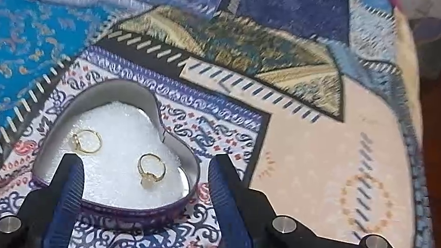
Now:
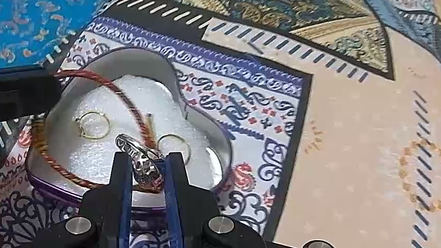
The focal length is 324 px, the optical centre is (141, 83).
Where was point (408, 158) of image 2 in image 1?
[349, 189]
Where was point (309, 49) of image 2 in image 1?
[270, 92]
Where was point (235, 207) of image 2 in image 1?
[198, 217]
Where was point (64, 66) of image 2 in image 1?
[59, 87]
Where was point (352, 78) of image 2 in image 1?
[305, 119]
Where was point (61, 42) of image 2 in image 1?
[56, 65]
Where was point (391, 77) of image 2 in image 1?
[341, 119]
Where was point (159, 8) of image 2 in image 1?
[145, 44]
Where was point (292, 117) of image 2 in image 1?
[250, 148]
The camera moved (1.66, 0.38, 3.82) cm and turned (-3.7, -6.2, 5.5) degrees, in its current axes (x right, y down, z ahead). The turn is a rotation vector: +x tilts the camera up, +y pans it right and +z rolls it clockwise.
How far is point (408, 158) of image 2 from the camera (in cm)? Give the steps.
In image 1: (349, 189)
Lens distortion: too large to triangulate
Depth by eye ≈ 15.8 cm
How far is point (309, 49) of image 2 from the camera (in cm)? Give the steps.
In image 1: (270, 92)
Lens distortion: too large to triangulate
Depth by eye ≈ 22.0 cm
